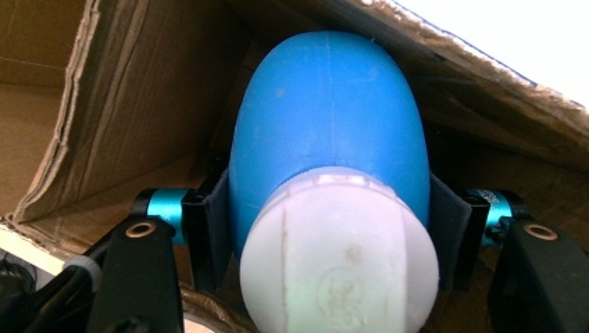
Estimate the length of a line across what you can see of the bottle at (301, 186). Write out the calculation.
Real size ≈ 5.7 cm
Edge pixels: (230, 192), (428, 176)
Size in pixels = √((428 − 230)² + (192 − 176)²) = 199 px
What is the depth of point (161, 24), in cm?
10.6
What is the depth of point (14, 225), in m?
0.084
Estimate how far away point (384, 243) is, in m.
0.053
